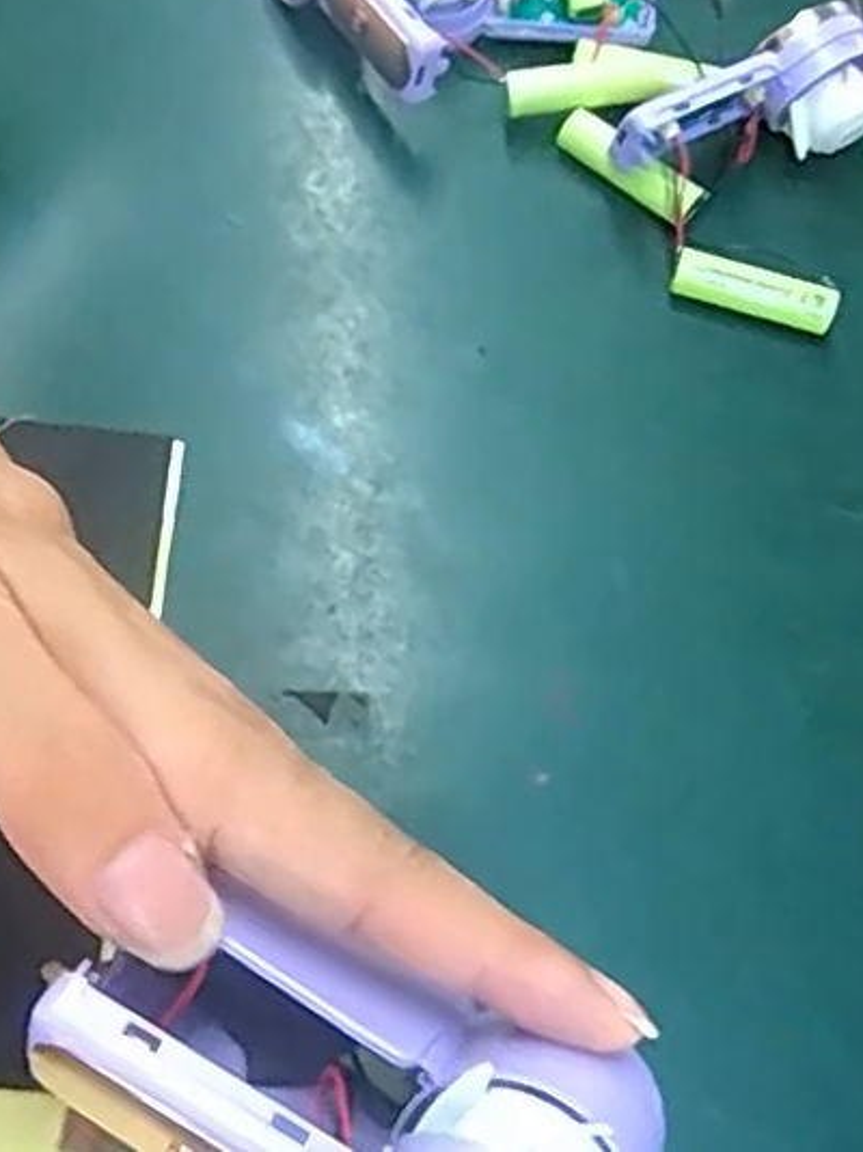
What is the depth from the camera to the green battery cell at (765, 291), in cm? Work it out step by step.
Opposite edges: (672, 270), (837, 316)
Real size across the view ≈ 5.3 cm
Apparent size = √((837 − 672)² + (316 − 270)²) = 171 px
Focal length ≈ 1240 px
Distance from the camera = focal length × real size / apparent size = 1240 × 5.3 / 171 = 38.4 cm
